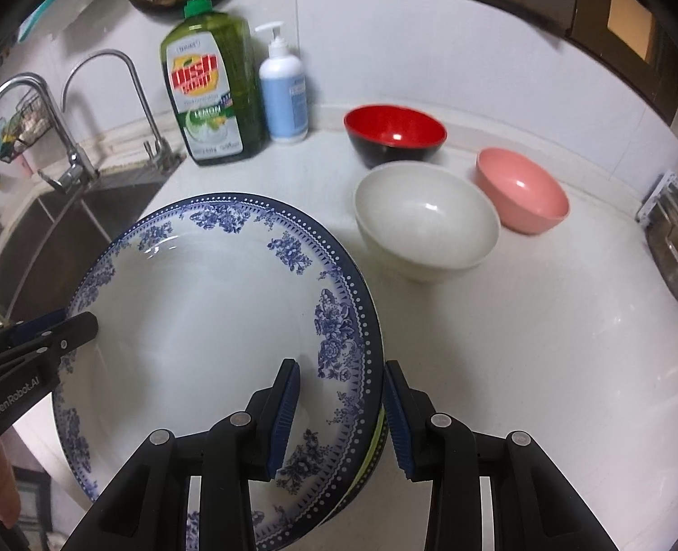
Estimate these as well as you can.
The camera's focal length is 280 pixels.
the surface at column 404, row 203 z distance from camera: 261 mm
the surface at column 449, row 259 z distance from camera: 247 mm
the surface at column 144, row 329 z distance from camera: 129 mm
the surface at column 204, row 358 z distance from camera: 125 mm
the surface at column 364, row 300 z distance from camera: 126 mm
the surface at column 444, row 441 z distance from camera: 63 mm
